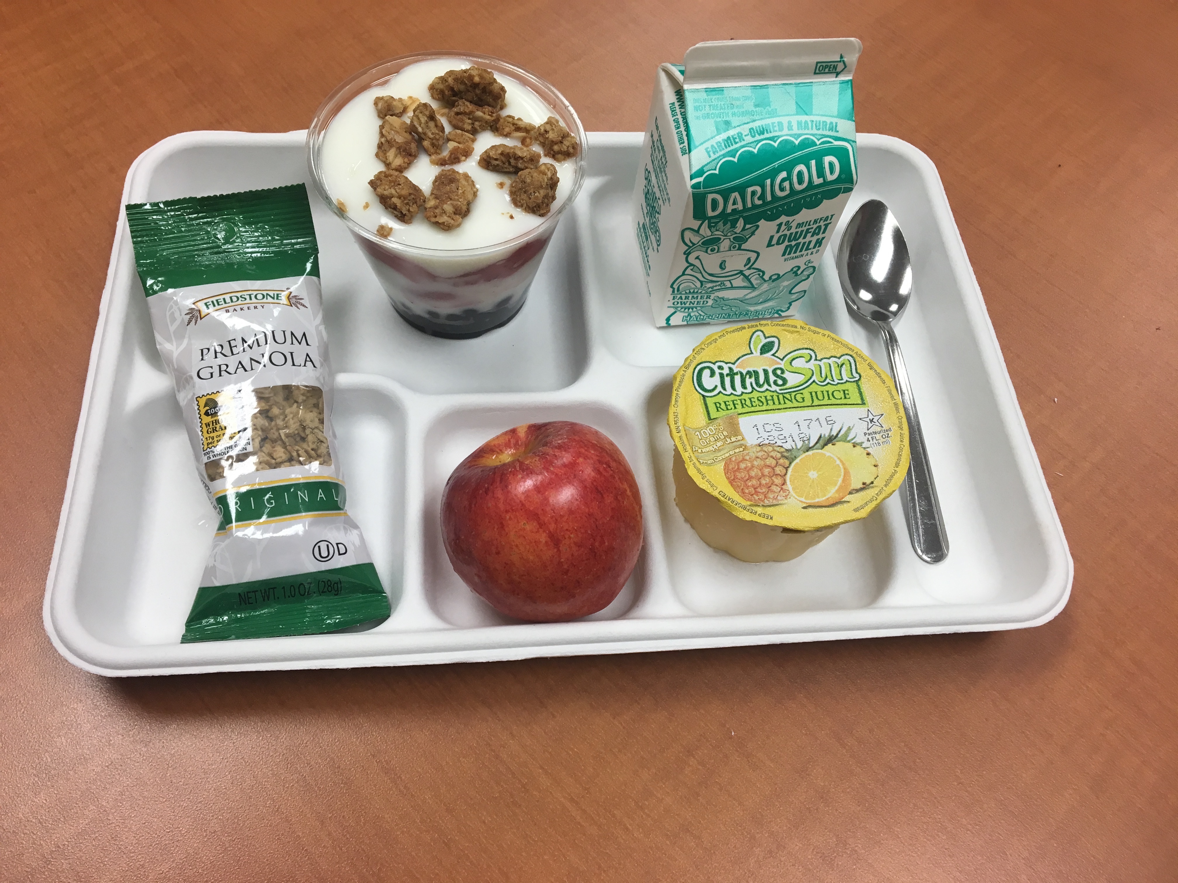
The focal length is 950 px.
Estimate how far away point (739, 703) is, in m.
0.25
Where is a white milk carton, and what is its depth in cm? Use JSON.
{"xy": [743, 175], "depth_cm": 25.1}
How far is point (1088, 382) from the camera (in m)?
0.30
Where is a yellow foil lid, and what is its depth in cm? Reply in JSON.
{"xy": [789, 425], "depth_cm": 25.3}
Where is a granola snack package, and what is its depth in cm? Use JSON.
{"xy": [257, 410], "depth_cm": 25.3}
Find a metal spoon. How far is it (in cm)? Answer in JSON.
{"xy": [886, 305], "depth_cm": 30.2}
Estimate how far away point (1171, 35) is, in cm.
37.1
